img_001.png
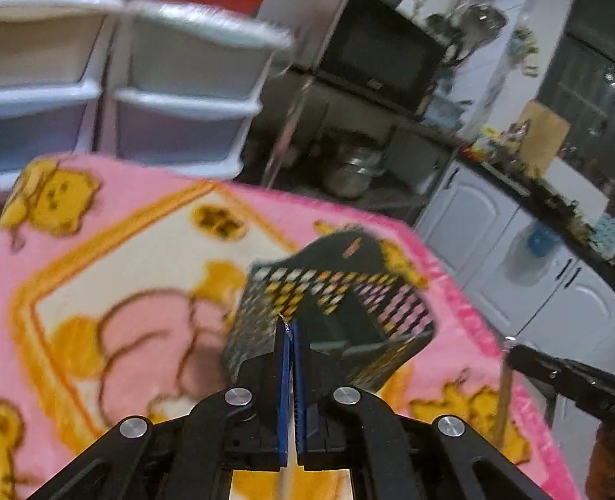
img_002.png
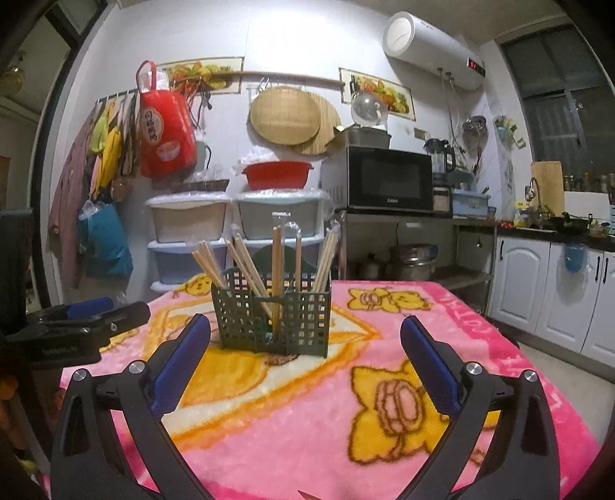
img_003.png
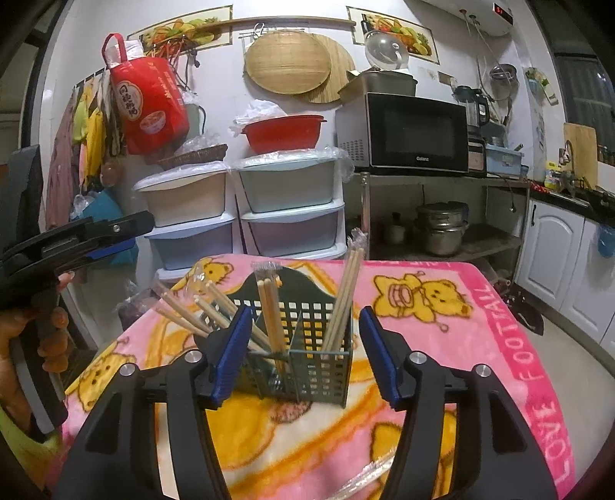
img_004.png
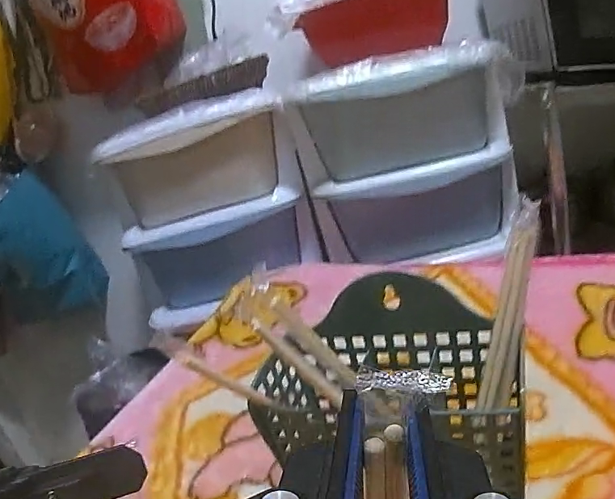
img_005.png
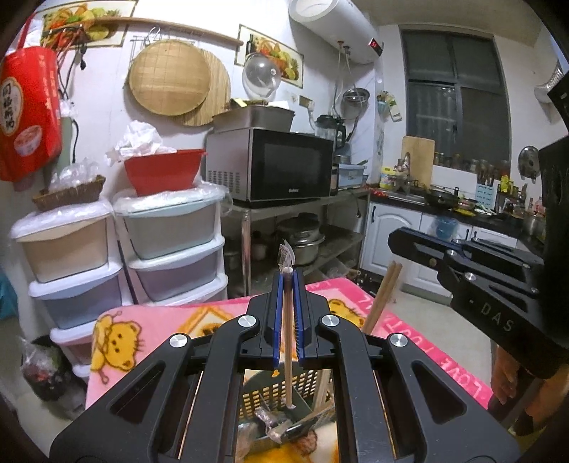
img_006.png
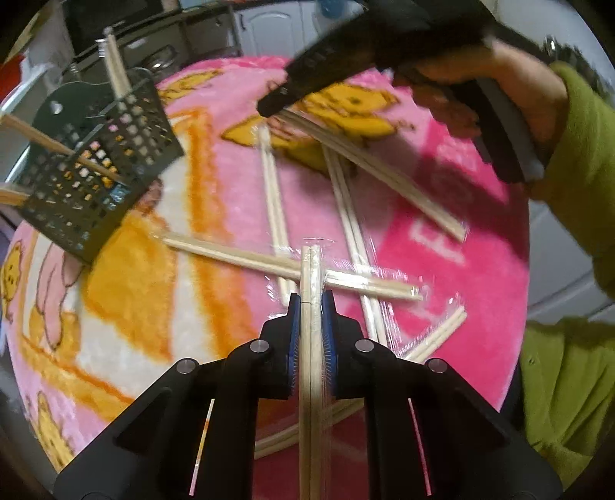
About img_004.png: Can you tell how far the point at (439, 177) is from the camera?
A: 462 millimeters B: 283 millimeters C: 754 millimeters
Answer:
C
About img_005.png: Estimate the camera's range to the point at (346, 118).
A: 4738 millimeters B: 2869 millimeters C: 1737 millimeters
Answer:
C
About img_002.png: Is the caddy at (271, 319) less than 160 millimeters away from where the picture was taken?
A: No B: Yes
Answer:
A
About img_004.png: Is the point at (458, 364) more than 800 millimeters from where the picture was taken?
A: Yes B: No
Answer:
B
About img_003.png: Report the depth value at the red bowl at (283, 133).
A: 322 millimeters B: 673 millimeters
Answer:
B
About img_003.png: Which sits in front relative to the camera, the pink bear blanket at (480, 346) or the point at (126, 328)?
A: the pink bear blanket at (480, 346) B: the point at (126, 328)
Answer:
A
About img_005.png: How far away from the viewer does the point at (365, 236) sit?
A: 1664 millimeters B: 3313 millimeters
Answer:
A
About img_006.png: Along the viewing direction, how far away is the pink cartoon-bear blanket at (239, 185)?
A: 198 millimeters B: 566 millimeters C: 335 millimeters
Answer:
A
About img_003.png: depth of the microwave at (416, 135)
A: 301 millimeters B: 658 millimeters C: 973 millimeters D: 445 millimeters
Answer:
B
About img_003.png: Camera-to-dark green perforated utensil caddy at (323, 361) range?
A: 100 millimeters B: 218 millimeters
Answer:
B
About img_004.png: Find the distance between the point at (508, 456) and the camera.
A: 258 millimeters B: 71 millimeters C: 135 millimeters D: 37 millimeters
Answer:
A
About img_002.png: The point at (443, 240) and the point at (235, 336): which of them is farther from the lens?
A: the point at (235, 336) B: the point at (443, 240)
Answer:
B
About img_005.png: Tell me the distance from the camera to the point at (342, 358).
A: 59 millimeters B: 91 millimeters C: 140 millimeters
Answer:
A
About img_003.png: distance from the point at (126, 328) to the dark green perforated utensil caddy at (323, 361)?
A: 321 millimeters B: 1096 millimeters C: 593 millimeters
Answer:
B
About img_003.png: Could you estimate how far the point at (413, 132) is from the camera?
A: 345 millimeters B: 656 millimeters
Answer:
B
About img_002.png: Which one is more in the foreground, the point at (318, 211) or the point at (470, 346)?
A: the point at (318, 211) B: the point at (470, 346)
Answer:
B
